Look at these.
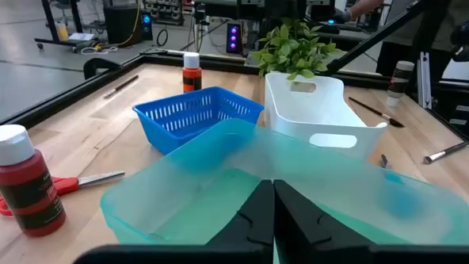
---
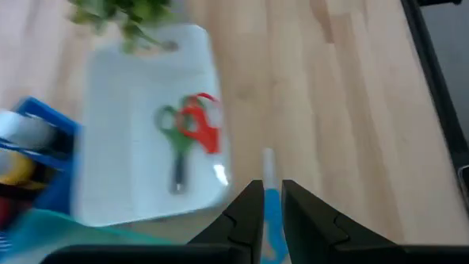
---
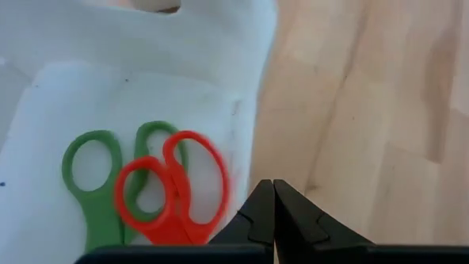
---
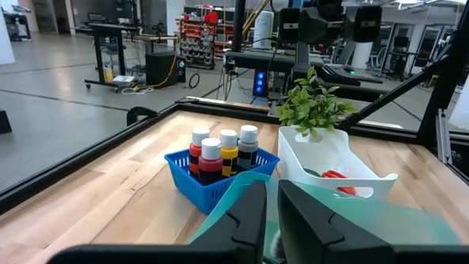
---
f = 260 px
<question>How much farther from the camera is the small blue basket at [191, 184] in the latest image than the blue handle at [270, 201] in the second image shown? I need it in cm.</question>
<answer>6.6cm</answer>
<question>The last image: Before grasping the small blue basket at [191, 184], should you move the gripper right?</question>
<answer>no</answer>
